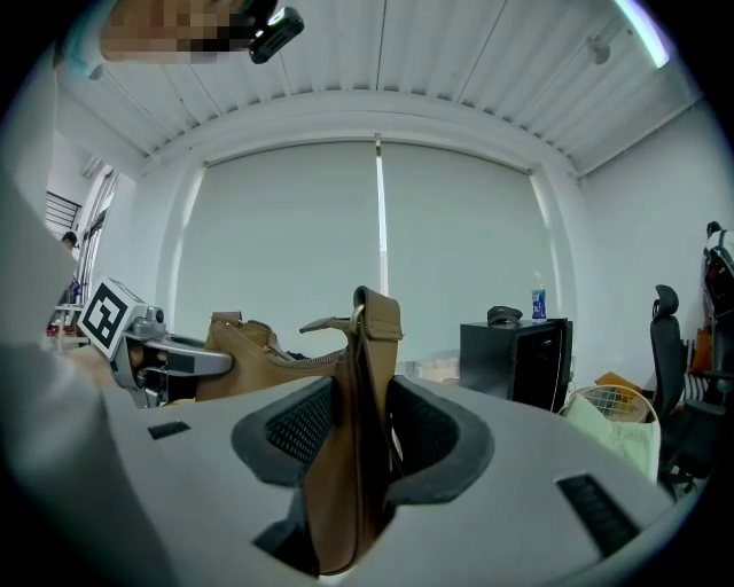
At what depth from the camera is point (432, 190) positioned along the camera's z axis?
1247 mm

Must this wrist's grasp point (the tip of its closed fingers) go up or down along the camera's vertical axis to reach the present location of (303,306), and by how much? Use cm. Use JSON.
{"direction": "down", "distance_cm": 5.6}

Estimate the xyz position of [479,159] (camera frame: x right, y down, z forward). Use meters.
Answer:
(1.154, -1.336, 1.338)

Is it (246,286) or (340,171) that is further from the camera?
(340,171)

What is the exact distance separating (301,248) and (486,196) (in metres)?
1.65

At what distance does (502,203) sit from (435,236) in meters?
0.88

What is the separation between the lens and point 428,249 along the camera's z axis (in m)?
1.18

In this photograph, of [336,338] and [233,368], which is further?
[336,338]

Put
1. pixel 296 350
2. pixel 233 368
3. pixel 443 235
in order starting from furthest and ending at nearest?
pixel 443 235 > pixel 296 350 > pixel 233 368

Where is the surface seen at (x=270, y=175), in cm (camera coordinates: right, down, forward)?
(-83.1, -98.0, 121.3)

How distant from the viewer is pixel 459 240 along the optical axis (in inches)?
47.33

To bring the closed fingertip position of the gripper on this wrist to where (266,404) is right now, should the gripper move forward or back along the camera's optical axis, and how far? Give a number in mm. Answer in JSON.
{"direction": "back", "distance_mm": 41}

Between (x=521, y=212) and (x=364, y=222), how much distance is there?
5.138ft

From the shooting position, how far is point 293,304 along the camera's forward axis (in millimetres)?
1102

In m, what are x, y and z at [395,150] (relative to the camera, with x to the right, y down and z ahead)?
(0.248, -1.240, 1.286)

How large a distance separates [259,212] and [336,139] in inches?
36.67

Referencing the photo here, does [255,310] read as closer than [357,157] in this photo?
Yes

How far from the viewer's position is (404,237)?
3.879 ft

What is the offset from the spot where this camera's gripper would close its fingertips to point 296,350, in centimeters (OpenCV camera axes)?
(-46.1, 34.5, 96.2)

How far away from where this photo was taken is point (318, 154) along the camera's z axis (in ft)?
4.11

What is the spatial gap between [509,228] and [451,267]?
78.0 cm

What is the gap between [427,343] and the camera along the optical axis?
1.10 metres

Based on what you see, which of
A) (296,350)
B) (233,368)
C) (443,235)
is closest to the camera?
(233,368)

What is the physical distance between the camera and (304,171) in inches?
48.24

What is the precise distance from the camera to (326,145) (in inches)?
49.97

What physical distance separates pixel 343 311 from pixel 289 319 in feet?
1.21

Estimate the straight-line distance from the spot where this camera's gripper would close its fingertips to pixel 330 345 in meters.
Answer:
1.05
